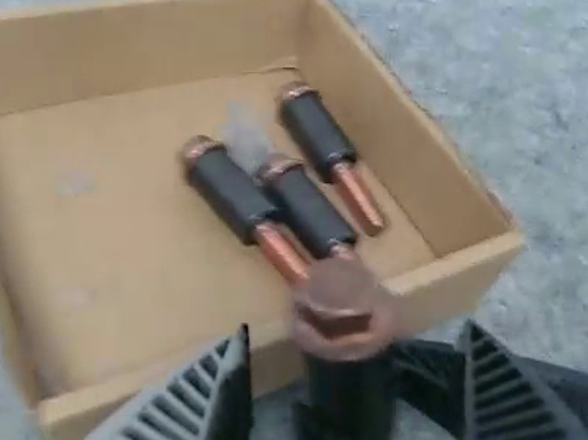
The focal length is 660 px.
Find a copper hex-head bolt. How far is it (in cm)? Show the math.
Location: (305, 116)
Edge pixels: (316, 170), (352, 145)
Apparent span = sqrt((352 - 316)^2 + (170 - 145)^2) = 44 px
Real span ≈ 1.7 cm
Distance from the camera = focal length * real span / apparent span = 660 * 1.7 / 44 = 25.5 cm
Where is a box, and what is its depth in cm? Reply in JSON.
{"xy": [71, 103], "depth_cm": 26.5}
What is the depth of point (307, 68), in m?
0.30
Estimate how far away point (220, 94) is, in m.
0.29
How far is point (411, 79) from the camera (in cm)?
32.1
